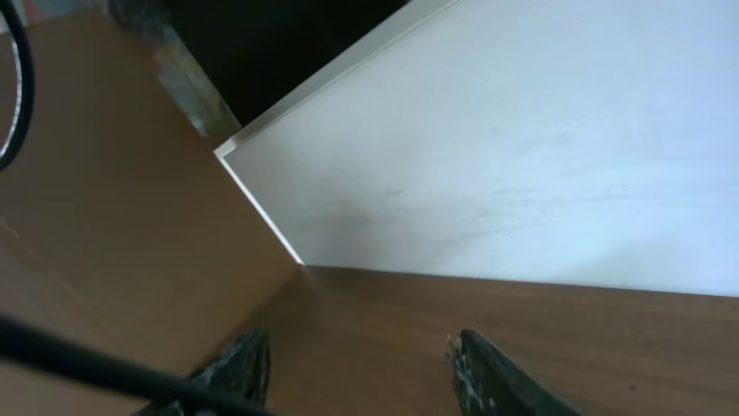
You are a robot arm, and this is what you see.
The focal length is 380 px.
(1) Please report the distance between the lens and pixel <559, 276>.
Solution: 0.483 metres
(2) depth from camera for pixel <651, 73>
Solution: 0.295 metres
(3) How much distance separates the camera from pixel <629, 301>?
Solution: 0.408 metres
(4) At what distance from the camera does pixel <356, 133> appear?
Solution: 0.570 metres
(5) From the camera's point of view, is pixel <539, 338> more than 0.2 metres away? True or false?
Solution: true
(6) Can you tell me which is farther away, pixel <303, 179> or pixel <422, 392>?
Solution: pixel <303, 179>
